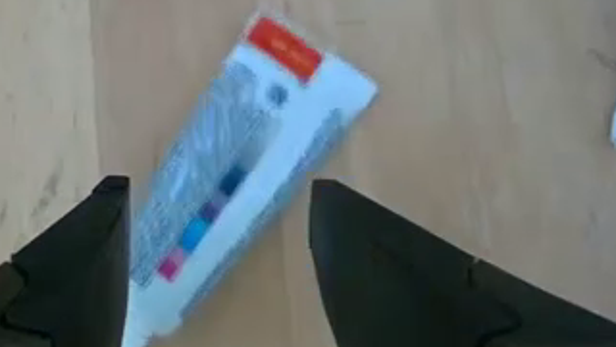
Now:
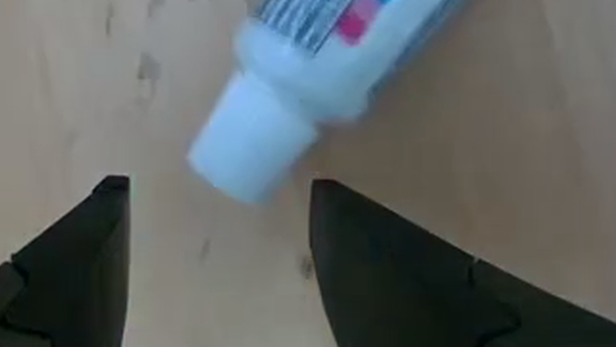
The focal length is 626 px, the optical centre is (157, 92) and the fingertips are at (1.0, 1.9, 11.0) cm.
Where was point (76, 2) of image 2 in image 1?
out of view
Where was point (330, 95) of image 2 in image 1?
[154, 316]
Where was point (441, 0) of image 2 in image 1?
[224, 257]
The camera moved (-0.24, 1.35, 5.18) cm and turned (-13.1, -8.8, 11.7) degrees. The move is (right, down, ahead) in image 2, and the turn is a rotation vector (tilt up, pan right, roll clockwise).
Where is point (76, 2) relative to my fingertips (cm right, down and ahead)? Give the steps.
Match in image 1: out of view, so can't triangulate
Depth ≈ 13.3 cm
Right of the camera = (x − centre x) × depth / focal length = (76 − 157) × 13.3 / 626 = -1.7 cm
Down from the camera = (y − centre y) × depth / focal length = (2 − 92) × 13.3 / 626 = -1.9 cm
Offset = (right, down, depth) − fingertips = (-1.7, -1.9, 13.3) − (1.0, 1.9, 11.0) = (-2.7, -3.8, 2.3) cm
Between the fingers? no
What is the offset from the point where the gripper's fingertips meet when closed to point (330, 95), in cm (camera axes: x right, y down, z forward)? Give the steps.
Match in image 1: (154, 316)
Lens distortion: small
Corrected for the turn = (154, 316) rotated by (13.1, 8.8, -11.7) degrees = (278, 154)
Shift in y = 154 − 95 = 59 px
Pixels from centre = 154 − 92 = 62 px
Depth = (focal length × move down − pixels from centre × move ahead) / shift = (626 × 1.35 − 62 × 5.18) / 59 = (845.1 − 321.16) / 59 = 523.94 / 59 = 8.9 cm
Right of the camera = (x − centre x) × depth / focal length = (330 − 157) × 8.9 / 626 = 2.5 cm
Down from the camera = (y − centre y) × depth / focal length = (95 − 92) × 8.9 / 626 = 0.0 cm
Offset = (right, down, depth) − fingertips = (2.5, 0.0, 8.9) − (1.0, 1.9, 11.0) = (1.5, -1.9, -2.1) cm
Between the fingers? no
